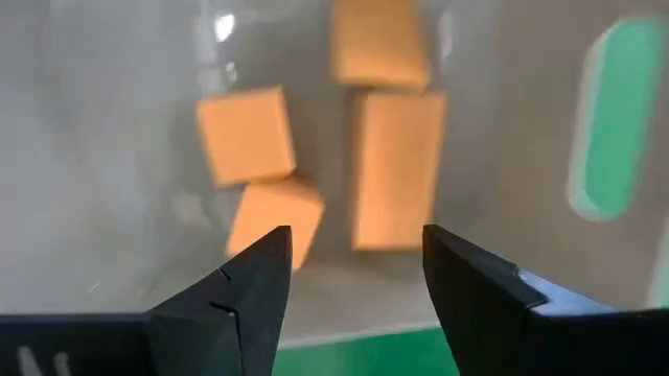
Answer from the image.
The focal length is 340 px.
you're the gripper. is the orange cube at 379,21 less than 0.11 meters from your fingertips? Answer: yes
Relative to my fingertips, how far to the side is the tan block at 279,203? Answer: left 29 millimeters
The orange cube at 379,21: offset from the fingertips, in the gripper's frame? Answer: right 5 millimeters, up 67 millimeters, forward 27 millimeters
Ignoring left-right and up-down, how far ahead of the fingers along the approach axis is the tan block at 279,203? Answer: 11 millimeters
